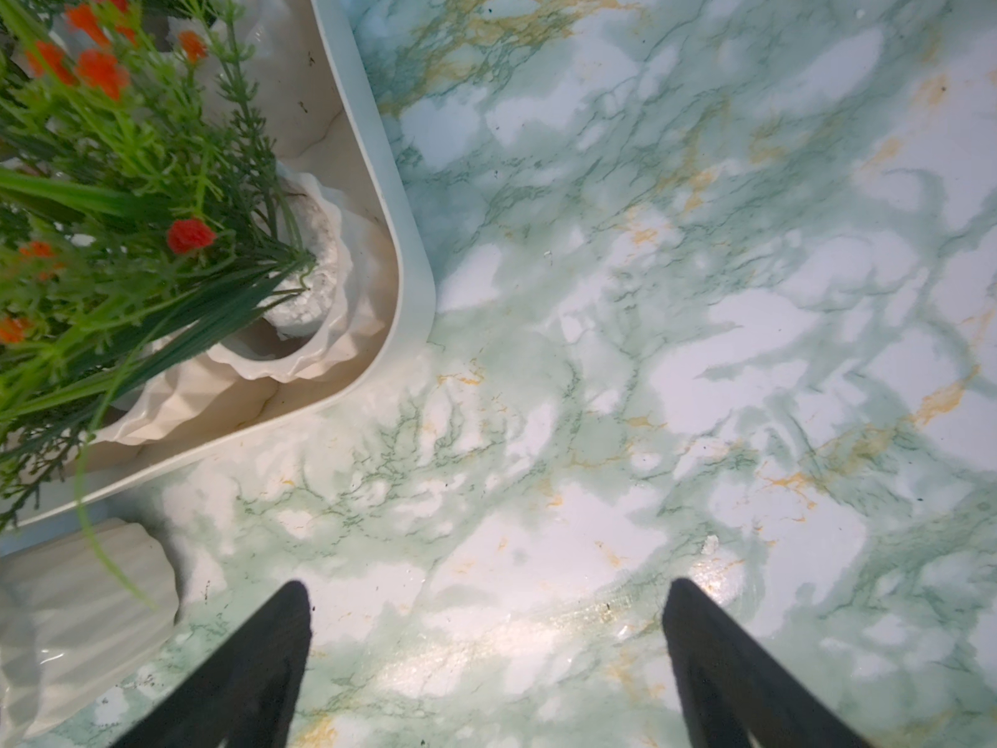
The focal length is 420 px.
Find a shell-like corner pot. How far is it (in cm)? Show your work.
Location: (68, 629)
Endpoints: (42, 544), (96, 698)
Size in pixels = sqrt((96 - 42)**2 + (698 - 544)**2) = 163 px
Real size ~ 8.4 cm
Depth = focal length * real size / size in pixels = 420 * 8.4 / 163 = 21.6 cm
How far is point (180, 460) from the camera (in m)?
0.20
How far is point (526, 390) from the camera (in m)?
0.24
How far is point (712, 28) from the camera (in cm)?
22.5
